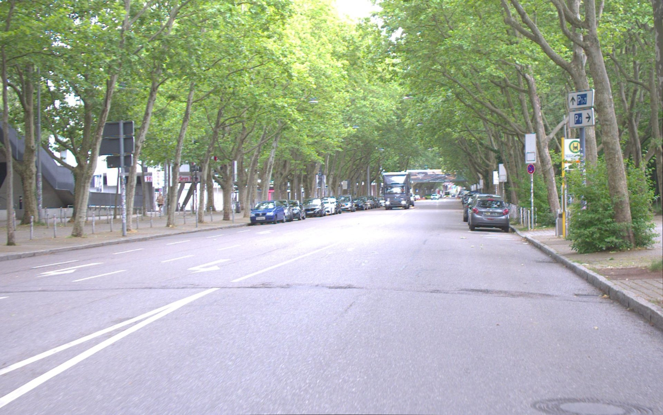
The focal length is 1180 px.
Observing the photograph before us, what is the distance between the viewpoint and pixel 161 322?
13.5 meters

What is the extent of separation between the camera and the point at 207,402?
331 inches

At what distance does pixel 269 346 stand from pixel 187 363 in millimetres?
1397

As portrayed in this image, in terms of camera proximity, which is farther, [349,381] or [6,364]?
[6,364]

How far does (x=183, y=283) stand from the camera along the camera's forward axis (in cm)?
1969

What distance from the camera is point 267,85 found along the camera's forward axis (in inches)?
2657

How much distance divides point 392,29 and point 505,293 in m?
36.2

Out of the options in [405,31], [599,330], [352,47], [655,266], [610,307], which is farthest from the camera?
[352,47]

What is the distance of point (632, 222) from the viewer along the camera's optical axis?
28.2 meters

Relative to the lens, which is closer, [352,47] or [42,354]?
[42,354]

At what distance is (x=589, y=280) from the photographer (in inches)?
875

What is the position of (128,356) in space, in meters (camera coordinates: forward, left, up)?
(10.70, 1.82, -1.37)

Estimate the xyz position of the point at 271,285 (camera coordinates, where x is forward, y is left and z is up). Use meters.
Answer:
(18.67, 0.90, -1.29)

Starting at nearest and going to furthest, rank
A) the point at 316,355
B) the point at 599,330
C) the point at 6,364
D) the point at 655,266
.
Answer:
1. the point at 6,364
2. the point at 316,355
3. the point at 599,330
4. the point at 655,266

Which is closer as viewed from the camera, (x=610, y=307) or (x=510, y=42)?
(x=610, y=307)

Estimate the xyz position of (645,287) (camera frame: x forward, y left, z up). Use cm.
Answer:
(1869, -499, -132)

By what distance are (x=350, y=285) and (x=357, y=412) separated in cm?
1044

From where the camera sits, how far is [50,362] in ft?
33.7

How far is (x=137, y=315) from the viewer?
46.9ft

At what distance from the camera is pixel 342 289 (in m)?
18.1

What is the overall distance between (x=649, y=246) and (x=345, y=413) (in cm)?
2146

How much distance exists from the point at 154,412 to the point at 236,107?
57.9 m

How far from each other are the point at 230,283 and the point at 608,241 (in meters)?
12.1
